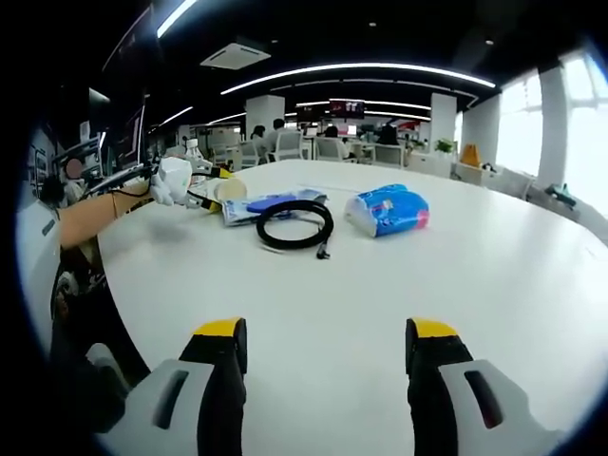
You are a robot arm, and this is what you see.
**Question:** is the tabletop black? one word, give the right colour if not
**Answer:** White

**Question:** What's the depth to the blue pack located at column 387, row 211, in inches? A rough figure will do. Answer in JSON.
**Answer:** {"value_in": 13}

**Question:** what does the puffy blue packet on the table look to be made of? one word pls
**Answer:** Plastic

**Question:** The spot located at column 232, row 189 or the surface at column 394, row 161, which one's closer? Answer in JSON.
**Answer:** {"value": "spot located at column 232, row 189"}

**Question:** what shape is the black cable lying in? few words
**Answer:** a coiled ring

